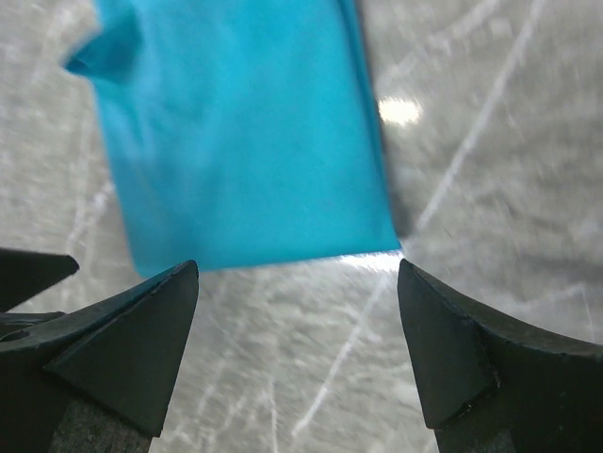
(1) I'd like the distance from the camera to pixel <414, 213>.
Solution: Roughly 214 mm from the viewpoint.
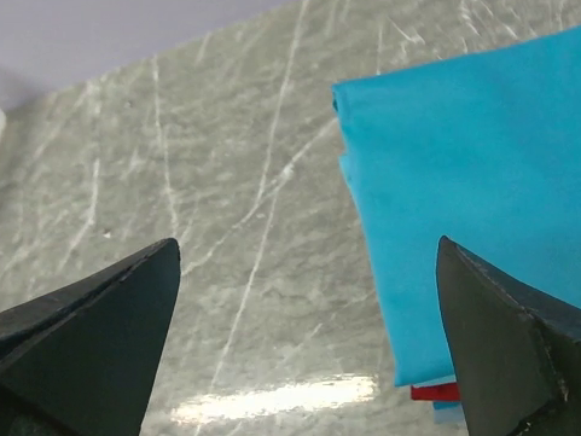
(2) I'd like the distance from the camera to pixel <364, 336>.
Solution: Roughly 400 mm from the viewpoint.
